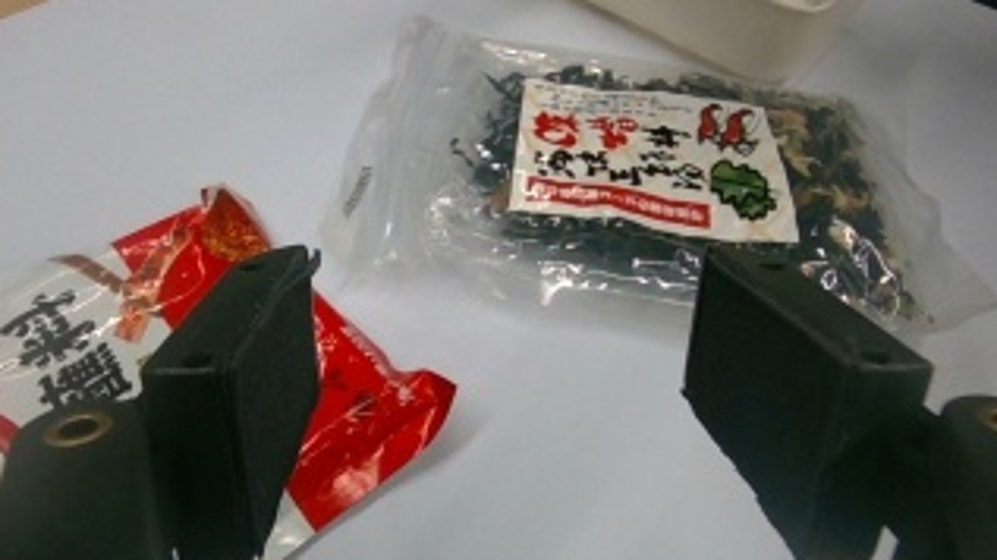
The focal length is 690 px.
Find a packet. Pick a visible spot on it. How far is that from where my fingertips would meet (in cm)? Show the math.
Where the fingertips would meet: at (492, 297), depth ≈ 10.8 cm
Packet: at (558, 168), depth ≈ 30.2 cm
Forward = object depth − fingertip depth = 30.2 − 10.8 = 19.4 cm
Right of the fingertips ≈ 3.8 cm
Down from the fingertips ≈ -6.6 cm
Distance = √(forward² + right² + down²) = √(19.4² + 3.8² + (-6.6)²) = 20.8 cm
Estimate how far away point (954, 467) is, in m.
0.07
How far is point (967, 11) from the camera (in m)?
0.48
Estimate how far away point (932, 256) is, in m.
0.30
